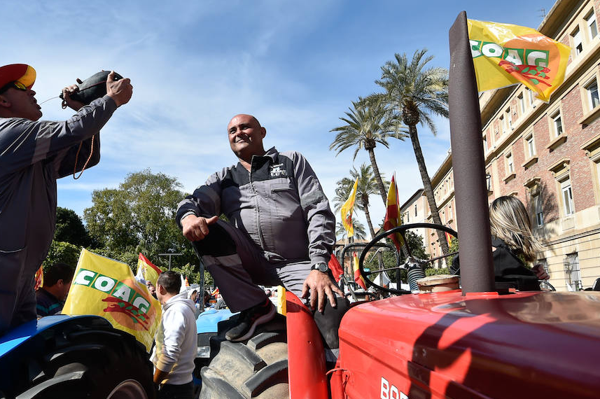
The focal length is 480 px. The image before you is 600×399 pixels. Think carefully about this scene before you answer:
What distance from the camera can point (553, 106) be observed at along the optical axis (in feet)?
86.5

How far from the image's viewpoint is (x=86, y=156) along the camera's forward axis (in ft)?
7.79

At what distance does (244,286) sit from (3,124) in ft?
4.12

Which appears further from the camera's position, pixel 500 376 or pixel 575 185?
pixel 575 185

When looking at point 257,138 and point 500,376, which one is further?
point 257,138

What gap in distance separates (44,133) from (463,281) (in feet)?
5.49

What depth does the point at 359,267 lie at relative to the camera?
238 cm

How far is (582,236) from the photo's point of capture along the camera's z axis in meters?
23.2

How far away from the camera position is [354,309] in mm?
1896

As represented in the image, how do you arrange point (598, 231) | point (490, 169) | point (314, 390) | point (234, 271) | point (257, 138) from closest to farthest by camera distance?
point (314, 390)
point (234, 271)
point (257, 138)
point (598, 231)
point (490, 169)

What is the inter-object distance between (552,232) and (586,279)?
3.51 metres

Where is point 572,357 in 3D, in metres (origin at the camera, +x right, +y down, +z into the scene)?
(0.37, 0.22, 0.69)

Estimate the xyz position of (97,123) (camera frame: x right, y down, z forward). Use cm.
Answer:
(-87, -32, 202)

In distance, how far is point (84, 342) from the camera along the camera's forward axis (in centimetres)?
184

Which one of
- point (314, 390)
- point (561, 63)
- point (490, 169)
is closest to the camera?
point (314, 390)

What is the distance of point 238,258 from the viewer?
2.33 m

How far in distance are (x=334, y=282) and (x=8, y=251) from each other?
1335 millimetres

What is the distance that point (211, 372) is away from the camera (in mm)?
1900

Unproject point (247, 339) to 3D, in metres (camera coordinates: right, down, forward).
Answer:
(-0.23, 0.60, 2.03)

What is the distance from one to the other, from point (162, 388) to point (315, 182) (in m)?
3.07

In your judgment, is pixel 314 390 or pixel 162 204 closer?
pixel 314 390

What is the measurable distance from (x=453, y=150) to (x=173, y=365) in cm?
390

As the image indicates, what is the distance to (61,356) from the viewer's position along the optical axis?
168 cm
